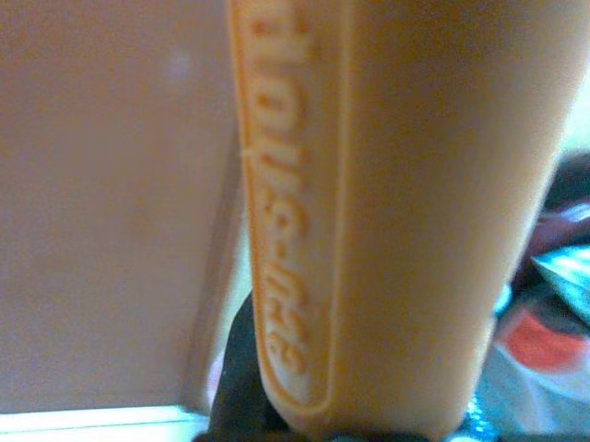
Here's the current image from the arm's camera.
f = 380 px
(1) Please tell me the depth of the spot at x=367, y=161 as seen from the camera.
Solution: 0.045 m
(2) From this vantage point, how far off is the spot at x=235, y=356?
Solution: 0.075 m
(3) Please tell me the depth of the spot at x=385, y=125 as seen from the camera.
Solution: 0.043 m
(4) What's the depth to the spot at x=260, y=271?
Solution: 0.062 m
